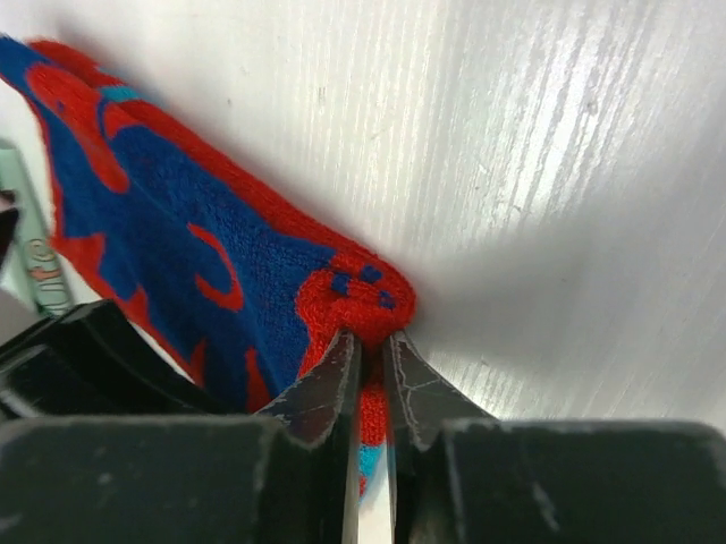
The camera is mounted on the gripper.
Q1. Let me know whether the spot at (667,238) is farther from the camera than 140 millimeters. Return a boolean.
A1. false

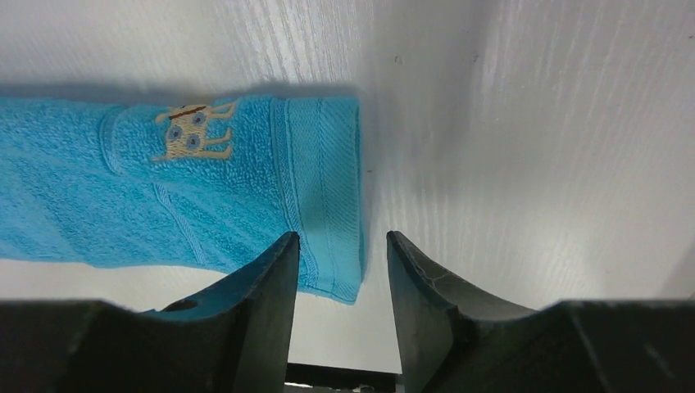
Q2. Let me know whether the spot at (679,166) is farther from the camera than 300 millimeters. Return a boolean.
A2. false

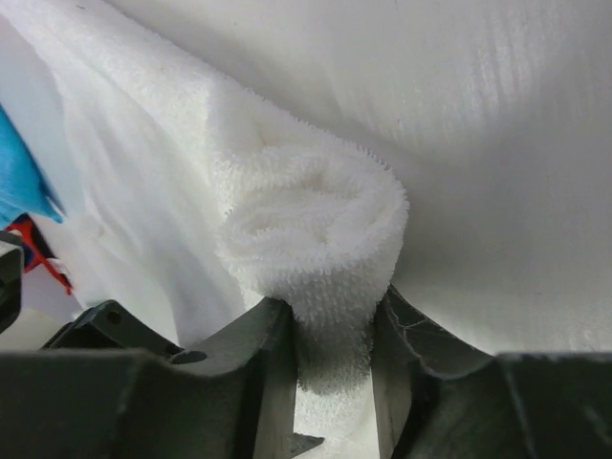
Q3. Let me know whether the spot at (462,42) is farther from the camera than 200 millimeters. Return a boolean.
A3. false

